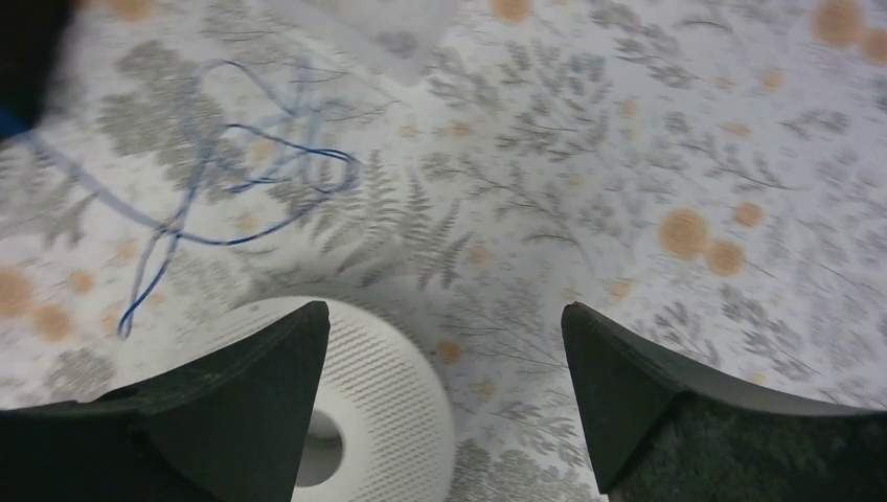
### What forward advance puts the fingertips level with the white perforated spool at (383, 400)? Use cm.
3 centimeters

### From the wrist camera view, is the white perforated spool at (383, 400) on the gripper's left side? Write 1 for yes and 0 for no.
1

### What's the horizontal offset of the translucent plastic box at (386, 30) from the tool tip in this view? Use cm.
5 centimeters to the left

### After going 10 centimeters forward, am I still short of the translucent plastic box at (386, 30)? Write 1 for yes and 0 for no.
1

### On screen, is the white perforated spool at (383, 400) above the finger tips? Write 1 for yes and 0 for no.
0

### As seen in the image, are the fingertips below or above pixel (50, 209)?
below

